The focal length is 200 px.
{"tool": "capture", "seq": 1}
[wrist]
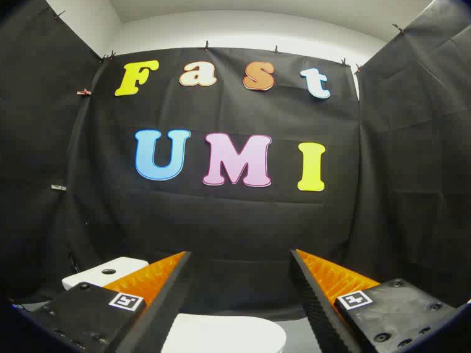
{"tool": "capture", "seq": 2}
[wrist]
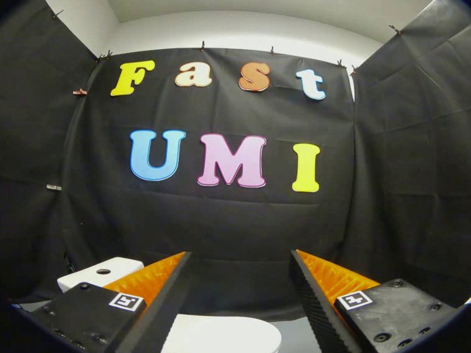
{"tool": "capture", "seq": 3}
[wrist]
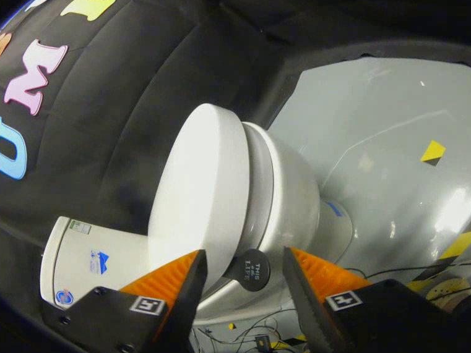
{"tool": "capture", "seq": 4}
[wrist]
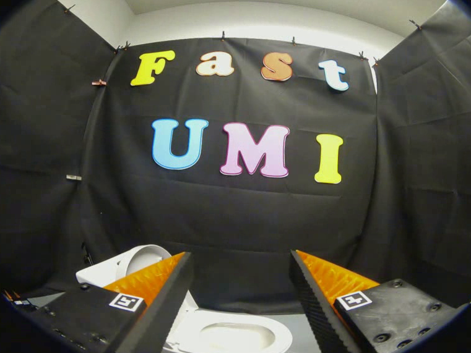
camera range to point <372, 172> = 0.958 m
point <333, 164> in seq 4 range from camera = 0.986 m
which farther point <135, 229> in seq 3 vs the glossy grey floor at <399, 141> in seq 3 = Point <135, 229> in seq 3
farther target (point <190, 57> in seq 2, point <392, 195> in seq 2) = Point <190, 57> in seq 2
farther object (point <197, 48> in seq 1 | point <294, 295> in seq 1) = Point <197, 48> in seq 1
